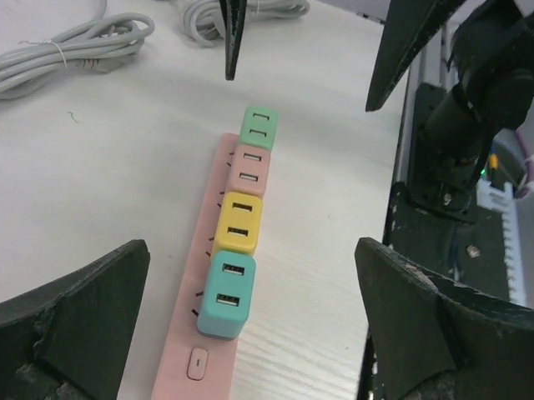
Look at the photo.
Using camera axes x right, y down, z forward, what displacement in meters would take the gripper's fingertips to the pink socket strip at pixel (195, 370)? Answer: [-0.034, 0.082, 0.063]
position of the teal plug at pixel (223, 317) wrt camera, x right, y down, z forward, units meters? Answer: [-0.018, 0.061, 0.188]
